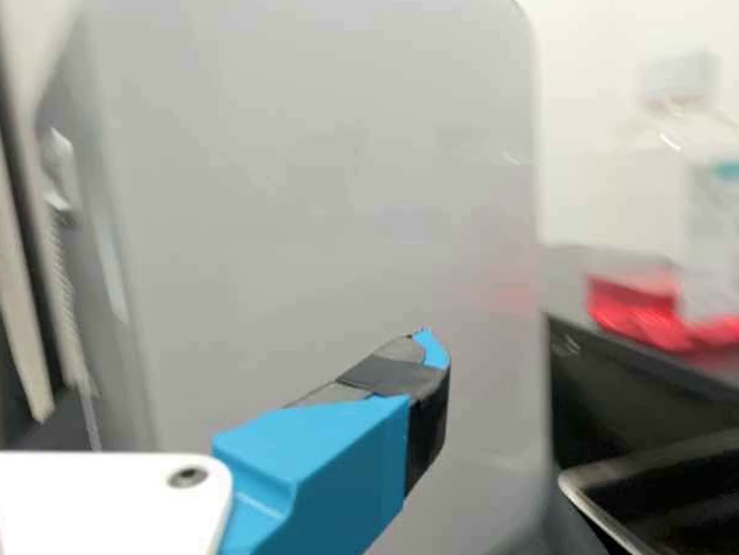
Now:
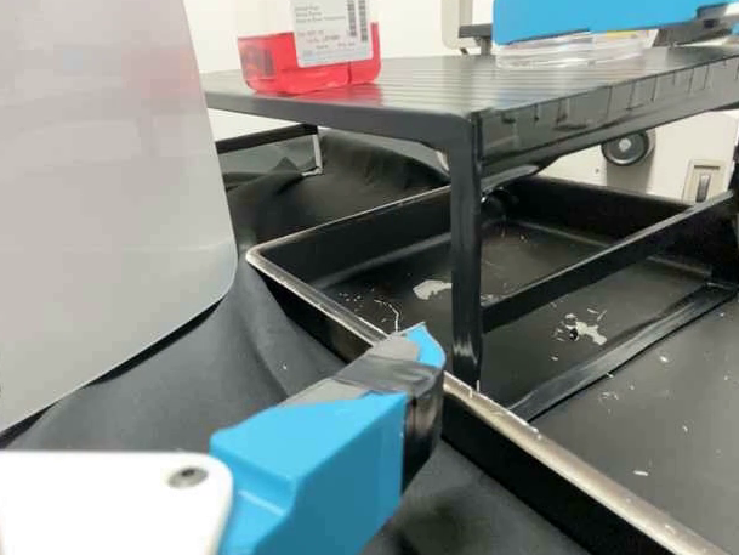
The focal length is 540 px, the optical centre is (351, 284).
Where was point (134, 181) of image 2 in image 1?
[479, 409]
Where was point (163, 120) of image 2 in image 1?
[510, 350]
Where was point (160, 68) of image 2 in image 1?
[516, 303]
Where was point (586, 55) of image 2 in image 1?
out of view
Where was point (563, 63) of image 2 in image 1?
out of view
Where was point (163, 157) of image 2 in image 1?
[504, 384]
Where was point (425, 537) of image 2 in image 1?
out of view
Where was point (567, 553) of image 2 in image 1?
out of view
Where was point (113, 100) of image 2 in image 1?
[478, 336]
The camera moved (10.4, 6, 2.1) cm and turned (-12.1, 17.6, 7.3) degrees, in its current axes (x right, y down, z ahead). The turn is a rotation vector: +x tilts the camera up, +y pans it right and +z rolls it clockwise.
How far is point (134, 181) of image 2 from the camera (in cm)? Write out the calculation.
Match in image 1: (479, 409)
Lens distortion: small
Without the rotation = (479, 409) rotated by (12.1, -17.6, -7.3) degrees = (317, 285)
Disparity in x = 317 - 134 = 183 px
Pixels from centre = 317 - 351 = -34 px
Depth = (focal length * move right - pixels from centre * move ahead) / disparity = (540 * 10.4 - (-34) * 2.1) / 183 = (5616 - (-71.4)) / 183 = 5687.4 / 183 = 31.1 cm
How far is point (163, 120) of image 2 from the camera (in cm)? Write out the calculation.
Match in image 1: (510, 350)
Lens distortion: small
Without the rotation = (510, 350) rotated by (12.1, -17.6, -7.3) degrees = (339, 225)
Disparity in x = 339 - 163 = 176 px
Pixels from centre = 339 - 351 = -12 px
Depth = (focal length * move right - pixels from centre * move ahead) / disparity = (540 * 10.4 - (-12) * 2.1) / 176 = (5616 - (-25.2)) / 176 = 5641.2 / 176 = 32.1 cm
